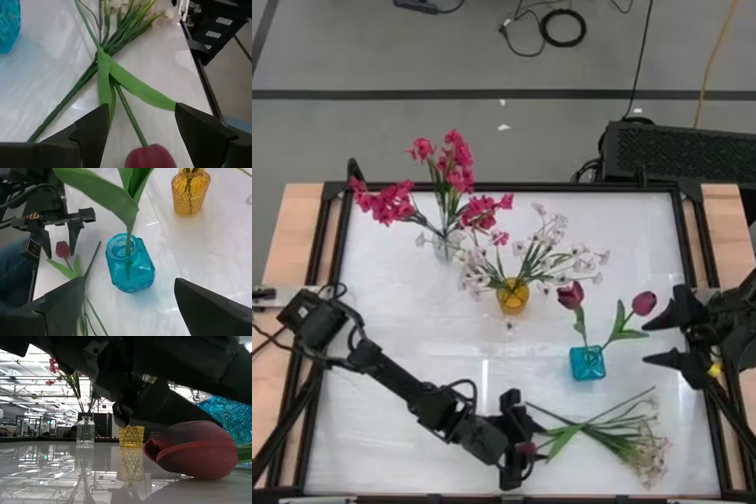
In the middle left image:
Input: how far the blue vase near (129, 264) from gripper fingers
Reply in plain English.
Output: Measured from the fingertips, the blue vase near (129, 264) is 11.1 cm away.
